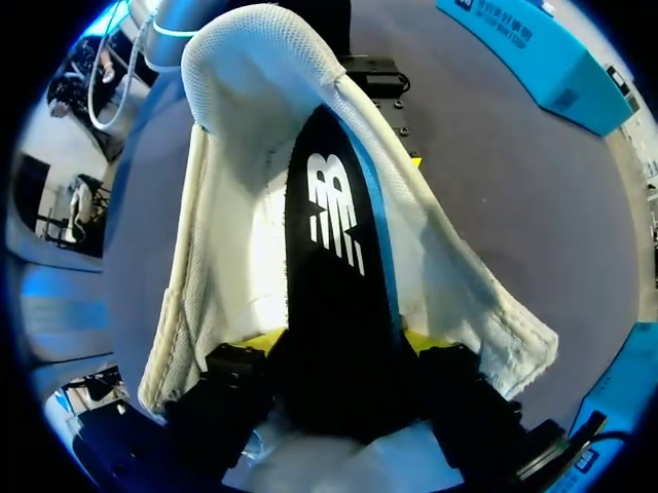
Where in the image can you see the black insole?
[334, 220]

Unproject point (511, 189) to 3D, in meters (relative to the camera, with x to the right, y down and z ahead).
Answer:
(0.141, -0.053, 0.136)

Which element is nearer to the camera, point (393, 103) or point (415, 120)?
point (393, 103)

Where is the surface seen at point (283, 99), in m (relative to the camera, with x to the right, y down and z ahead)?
(-0.027, -0.069, 0.076)

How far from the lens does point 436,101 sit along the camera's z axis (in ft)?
0.493

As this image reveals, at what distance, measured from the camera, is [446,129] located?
146 millimetres

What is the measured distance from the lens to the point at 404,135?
103mm

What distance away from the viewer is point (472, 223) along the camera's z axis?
135mm

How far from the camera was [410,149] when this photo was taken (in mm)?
101

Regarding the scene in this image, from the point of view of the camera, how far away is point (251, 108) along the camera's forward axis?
0.072m

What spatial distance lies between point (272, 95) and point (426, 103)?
0.485ft

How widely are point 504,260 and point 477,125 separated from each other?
123mm

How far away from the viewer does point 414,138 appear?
0.146 meters

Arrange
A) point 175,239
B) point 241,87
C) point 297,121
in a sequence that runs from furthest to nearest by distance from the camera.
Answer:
point 175,239 > point 297,121 > point 241,87

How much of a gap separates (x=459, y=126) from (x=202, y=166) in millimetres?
191

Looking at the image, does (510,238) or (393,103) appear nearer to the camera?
(393,103)

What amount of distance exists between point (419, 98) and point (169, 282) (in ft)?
0.926

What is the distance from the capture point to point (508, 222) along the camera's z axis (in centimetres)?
13.3
